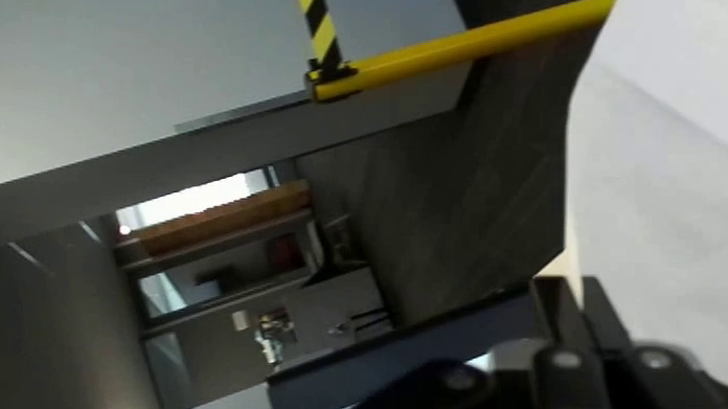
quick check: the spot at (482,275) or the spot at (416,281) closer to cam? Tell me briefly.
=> Closer: the spot at (482,275)
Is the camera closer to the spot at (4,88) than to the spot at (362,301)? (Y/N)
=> Y.
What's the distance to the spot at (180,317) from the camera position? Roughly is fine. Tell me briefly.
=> The spot at (180,317) sits about 25ft away.
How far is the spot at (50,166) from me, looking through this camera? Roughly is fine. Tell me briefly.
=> Around 9ft.
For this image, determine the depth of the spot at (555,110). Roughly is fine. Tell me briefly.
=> 10ft.
